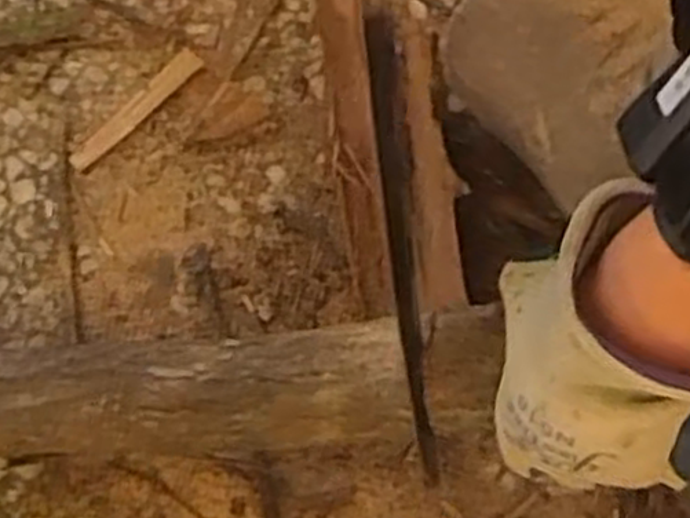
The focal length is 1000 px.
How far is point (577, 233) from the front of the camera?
0.34 m

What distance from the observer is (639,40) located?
0.49 m

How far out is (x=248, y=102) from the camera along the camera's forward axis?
0.64 m

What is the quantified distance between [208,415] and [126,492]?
0.379ft

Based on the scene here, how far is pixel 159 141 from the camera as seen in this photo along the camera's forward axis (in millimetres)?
627

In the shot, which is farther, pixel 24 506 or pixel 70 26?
pixel 70 26

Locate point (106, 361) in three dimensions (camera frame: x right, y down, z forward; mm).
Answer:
(-119, 51, 495)

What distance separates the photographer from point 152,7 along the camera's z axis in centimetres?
66.0

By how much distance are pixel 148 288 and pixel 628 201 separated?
0.34 metres

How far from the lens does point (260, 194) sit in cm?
61.8

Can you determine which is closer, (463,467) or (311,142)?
(463,467)

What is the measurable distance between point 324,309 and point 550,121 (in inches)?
6.86

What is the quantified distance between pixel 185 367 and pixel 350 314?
0.450ft

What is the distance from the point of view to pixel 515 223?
62.4cm

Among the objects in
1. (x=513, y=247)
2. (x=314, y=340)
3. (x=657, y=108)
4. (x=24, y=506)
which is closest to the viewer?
(x=657, y=108)

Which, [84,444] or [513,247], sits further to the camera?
[513,247]

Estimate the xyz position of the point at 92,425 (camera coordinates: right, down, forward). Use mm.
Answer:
(-127, 83, 495)

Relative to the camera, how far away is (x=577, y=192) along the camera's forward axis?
0.49 metres

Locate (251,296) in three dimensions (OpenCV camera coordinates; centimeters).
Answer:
(-5.6, 2.3, 59.2)

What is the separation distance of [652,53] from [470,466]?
0.796ft

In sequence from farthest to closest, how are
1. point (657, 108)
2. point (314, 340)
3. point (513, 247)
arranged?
point (513, 247) > point (314, 340) > point (657, 108)

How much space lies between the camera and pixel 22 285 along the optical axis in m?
0.59

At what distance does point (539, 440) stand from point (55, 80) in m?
0.41
